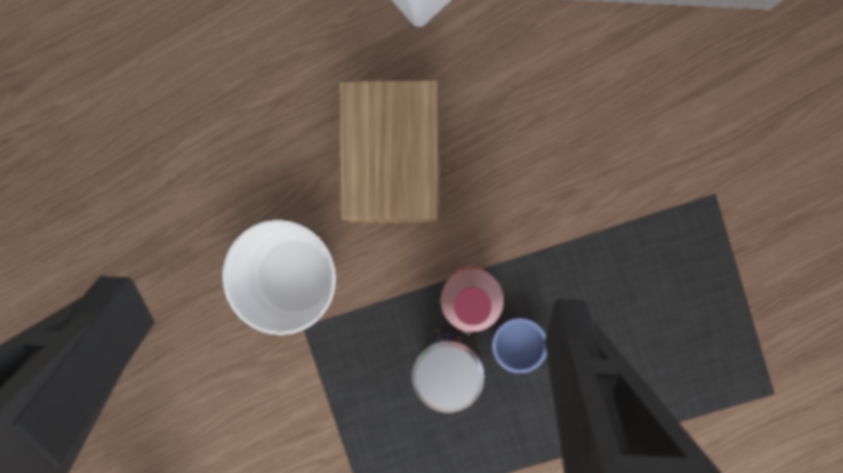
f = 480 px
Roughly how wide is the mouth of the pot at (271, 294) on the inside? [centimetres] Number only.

11.6

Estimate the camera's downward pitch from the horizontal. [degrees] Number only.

84

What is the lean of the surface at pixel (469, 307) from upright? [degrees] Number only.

90

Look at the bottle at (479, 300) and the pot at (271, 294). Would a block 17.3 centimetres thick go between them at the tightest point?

No.

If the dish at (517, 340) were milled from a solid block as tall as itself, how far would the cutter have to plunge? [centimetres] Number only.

2.2

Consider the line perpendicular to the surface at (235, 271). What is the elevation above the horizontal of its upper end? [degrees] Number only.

18

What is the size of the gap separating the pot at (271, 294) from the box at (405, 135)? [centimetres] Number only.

3.3

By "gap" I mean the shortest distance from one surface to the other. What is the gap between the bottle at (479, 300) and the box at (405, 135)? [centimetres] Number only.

5.8

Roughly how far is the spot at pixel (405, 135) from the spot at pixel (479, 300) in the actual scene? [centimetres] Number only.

21.1

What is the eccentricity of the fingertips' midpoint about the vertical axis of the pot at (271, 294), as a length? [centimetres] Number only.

17.4

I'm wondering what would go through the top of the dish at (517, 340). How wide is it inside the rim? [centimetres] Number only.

5.4

